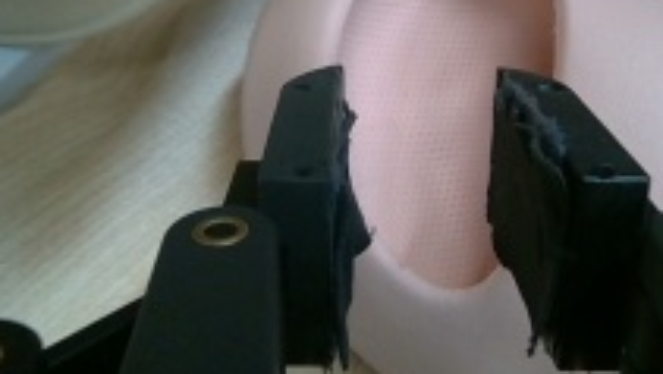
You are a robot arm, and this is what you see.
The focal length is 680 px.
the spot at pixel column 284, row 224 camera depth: 79 millimetres
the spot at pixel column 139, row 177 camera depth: 157 millimetres
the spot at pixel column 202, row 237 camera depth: 75 millimetres
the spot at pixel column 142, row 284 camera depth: 150 millimetres
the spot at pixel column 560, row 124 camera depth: 88 millimetres
